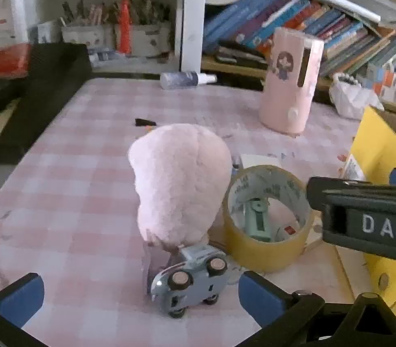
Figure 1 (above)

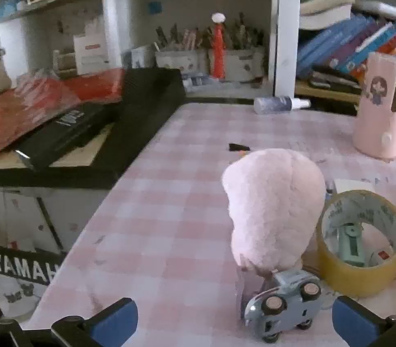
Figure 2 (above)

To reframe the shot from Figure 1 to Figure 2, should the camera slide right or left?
left
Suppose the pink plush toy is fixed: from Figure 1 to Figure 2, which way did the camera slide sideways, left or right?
left
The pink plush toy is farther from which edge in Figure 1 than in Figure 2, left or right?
right
